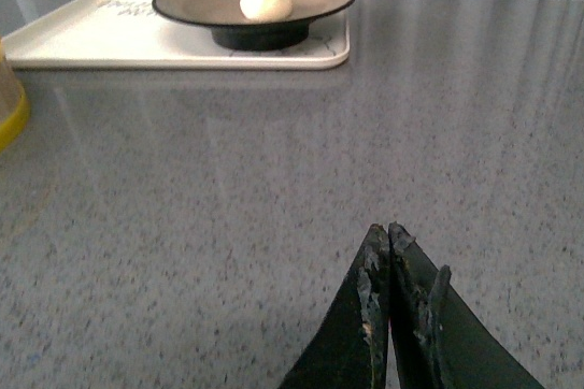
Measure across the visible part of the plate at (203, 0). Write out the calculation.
True size: about 19.2 cm
Opposite edges: (155, 10), (341, 10)
Apparent size = 341 - 155 = 186 px
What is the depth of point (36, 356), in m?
0.179
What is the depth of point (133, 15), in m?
0.575
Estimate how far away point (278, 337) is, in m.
0.188
